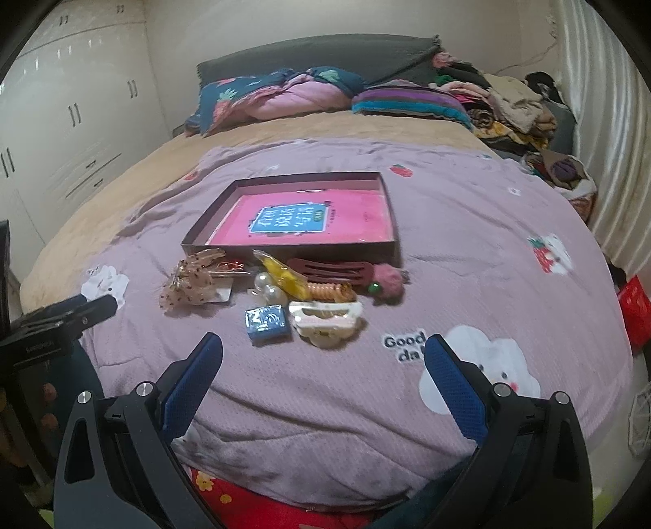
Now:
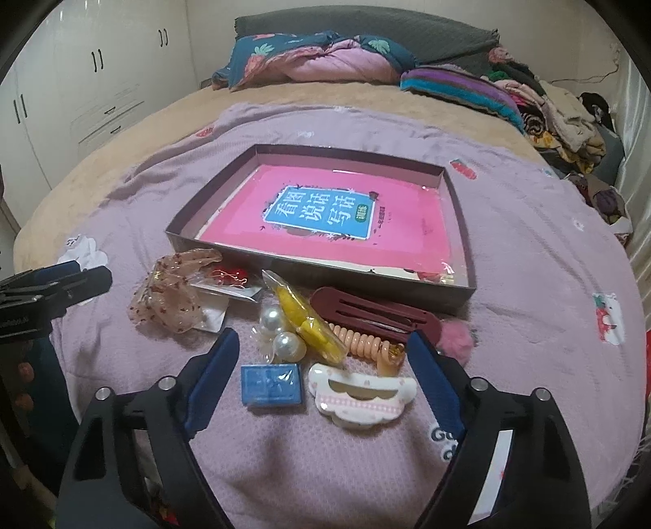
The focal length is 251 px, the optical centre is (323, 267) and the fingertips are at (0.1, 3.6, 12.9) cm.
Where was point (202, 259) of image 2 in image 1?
[212, 255]
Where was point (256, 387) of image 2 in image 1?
[256, 321]
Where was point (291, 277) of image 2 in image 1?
[272, 253]
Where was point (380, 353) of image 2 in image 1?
[335, 291]
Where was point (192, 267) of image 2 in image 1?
[206, 260]
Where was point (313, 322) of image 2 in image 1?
[289, 272]
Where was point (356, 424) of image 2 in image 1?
[325, 334]
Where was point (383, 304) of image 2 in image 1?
[334, 263]
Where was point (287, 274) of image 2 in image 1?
[269, 251]
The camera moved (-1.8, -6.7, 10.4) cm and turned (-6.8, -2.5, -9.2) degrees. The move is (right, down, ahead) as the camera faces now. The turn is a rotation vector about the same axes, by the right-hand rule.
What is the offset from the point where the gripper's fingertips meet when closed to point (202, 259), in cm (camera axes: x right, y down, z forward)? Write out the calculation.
Match in image 1: (212, 255)
Lens distortion: too large to triangulate
Depth by eye ≈ 19.9 cm
Right of the camera ≈ -10.5 cm
Down from the camera ≈ -0.7 cm
From the fingertips = (right, down, depth) − fingertips = (-10.5, -0.7, 19.9) − (0.1, 3.6, 12.9) = (-10.6, -4.3, 7.0) cm
Between the fingers? no
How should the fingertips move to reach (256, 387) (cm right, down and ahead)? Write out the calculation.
Match in image 1: (256, 321)
Lens distortion: too large to triangulate
Depth by eye ≈ 15.4 cm
Right of the camera ≈ -4.6 cm
Down from the camera ≈ 8.2 cm
From the fingertips = (right, down, depth) − fingertips = (-4.6, 8.2, 15.4) − (0.1, 3.6, 12.9) = (-4.7, 4.6, 2.5) cm
Between the fingers? no
